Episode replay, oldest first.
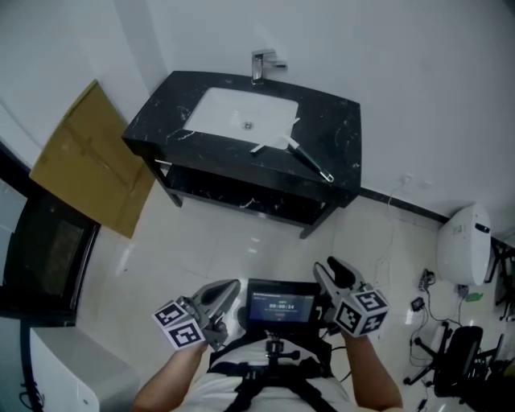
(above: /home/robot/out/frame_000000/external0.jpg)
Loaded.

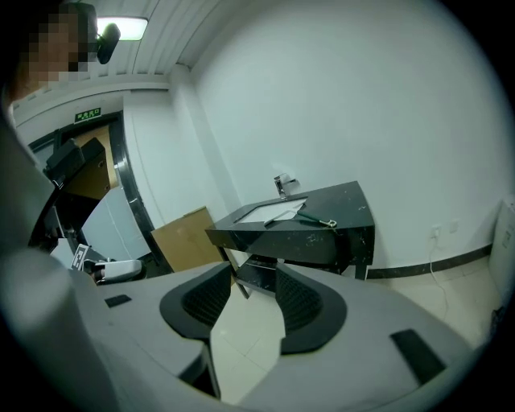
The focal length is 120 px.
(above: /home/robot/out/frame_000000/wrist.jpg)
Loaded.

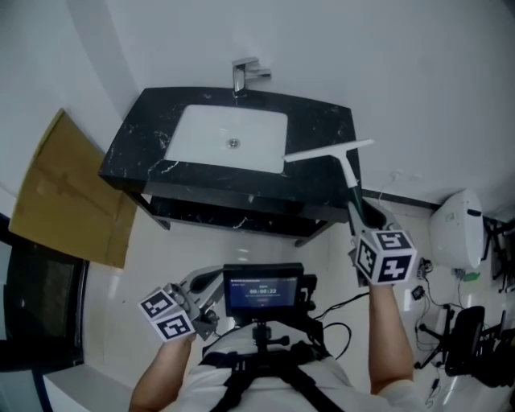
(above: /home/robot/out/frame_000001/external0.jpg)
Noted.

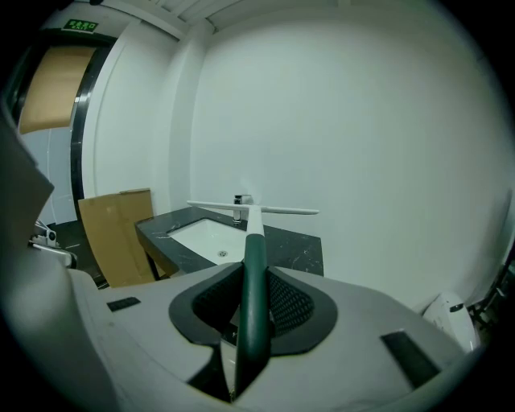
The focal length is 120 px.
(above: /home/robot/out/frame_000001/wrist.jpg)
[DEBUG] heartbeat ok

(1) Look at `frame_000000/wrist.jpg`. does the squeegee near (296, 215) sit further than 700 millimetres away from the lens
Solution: No.
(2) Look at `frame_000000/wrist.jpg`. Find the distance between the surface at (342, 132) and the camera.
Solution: 536 millimetres.
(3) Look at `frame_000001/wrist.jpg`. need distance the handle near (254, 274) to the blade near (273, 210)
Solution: 124 millimetres.
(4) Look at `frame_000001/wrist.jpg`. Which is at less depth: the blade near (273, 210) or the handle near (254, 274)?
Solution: The handle.
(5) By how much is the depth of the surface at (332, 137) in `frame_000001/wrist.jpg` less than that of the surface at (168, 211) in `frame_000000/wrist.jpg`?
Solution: 533 millimetres.
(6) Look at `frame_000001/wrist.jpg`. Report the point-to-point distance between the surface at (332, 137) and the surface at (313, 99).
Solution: 227 millimetres.
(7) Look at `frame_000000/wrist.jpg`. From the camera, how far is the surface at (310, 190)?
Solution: 786 millimetres.
